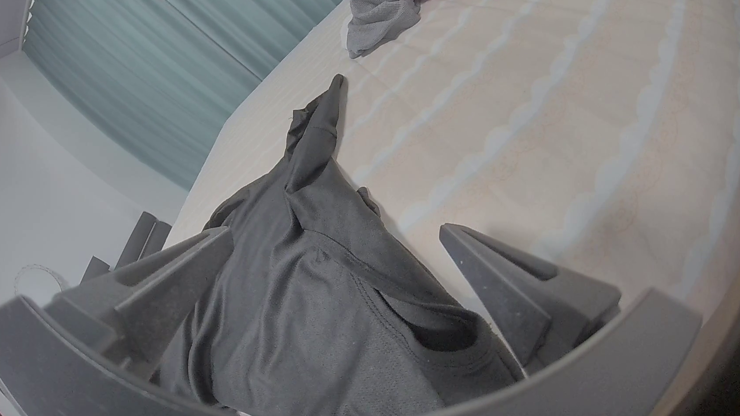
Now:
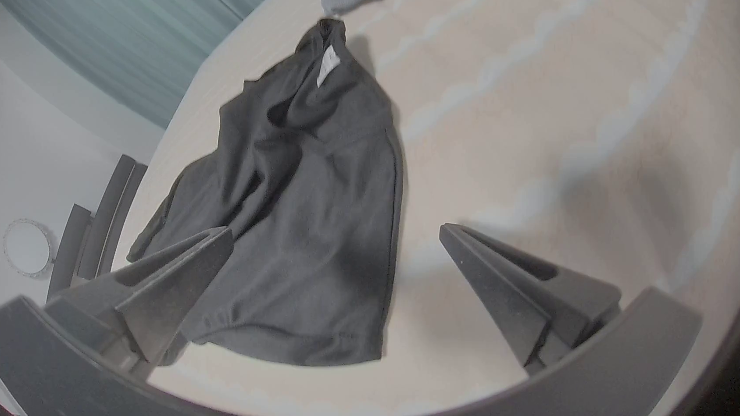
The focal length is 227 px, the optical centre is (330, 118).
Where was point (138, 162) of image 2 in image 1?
[159, 220]
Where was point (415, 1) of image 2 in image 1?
[420, 34]
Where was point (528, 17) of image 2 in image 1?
[497, 24]
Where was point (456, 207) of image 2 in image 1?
[476, 135]
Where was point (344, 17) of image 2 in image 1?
[368, 55]
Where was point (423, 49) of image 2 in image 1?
[433, 61]
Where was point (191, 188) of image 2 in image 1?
[247, 206]
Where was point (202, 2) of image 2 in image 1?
[223, 65]
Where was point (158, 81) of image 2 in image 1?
[180, 140]
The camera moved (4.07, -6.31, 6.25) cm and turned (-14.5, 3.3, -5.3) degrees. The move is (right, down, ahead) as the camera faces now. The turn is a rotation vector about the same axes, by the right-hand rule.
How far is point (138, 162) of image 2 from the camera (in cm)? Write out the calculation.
In image 1: (159, 220)
Lens distortion: too large to triangulate
Depth by eye ≈ 183.0 cm
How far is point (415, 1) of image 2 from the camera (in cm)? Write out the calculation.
In image 1: (420, 34)
Lens distortion: too large to triangulate
Depth by eye ≈ 22.1 cm
